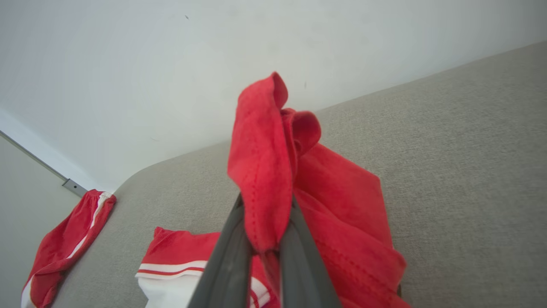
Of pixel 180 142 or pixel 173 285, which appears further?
pixel 180 142

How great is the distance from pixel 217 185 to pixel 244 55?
1.012 feet

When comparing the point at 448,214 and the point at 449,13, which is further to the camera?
the point at 449,13

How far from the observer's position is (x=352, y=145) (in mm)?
263

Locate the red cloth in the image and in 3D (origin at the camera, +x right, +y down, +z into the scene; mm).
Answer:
(265,162), at (-3, 4, 80)

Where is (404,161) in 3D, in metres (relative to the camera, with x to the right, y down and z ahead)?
(0.135, 0.009, 0.213)

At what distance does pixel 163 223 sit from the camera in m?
0.323

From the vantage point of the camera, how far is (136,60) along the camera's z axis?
1.763 ft

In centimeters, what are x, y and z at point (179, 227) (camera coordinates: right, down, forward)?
(-13.2, 10.6, 29.7)

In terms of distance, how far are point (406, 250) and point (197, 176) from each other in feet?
1.084

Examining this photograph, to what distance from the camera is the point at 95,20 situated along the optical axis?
1.594ft

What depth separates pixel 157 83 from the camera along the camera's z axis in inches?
22.43

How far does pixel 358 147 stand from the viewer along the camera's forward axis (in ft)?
0.840

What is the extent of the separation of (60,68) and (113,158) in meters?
0.368

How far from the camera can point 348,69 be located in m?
0.452

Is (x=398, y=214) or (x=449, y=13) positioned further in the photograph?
(x=449, y=13)

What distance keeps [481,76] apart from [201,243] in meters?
0.404

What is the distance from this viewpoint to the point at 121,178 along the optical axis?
0.932 meters
